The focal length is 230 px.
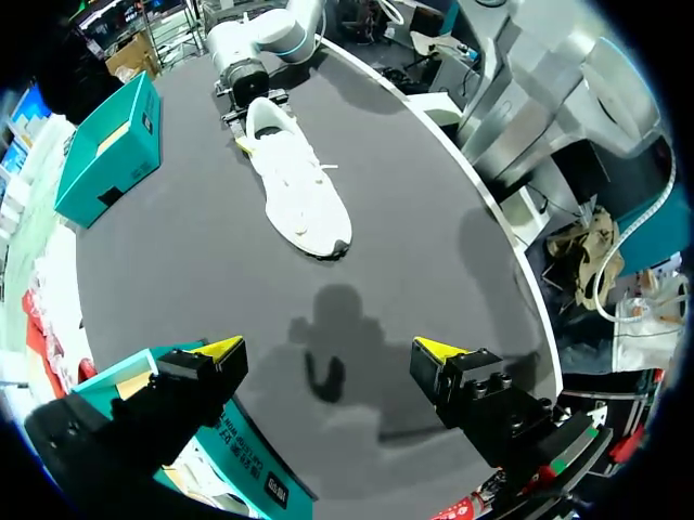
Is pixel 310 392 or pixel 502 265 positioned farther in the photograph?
pixel 502 265

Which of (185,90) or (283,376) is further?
(185,90)

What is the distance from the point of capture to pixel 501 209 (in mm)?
703

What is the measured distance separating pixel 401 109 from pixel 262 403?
685 mm

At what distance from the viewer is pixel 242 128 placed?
0.342 metres

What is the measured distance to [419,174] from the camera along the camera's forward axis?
421mm

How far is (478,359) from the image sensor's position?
6.8 cm

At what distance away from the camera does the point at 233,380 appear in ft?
0.286

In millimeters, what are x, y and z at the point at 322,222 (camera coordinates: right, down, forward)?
(-23, -49, 304)

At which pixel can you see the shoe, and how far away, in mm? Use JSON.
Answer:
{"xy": [298, 184], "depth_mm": 296}

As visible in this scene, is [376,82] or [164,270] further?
[376,82]

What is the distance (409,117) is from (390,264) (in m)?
0.383

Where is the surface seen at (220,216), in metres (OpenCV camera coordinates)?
(-0.208, -0.076, 0.359)

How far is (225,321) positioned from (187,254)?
138 mm

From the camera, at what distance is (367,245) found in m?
0.371

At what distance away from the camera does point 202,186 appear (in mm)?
369

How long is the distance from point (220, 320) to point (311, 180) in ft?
0.828

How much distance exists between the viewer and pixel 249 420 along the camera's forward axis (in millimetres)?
280
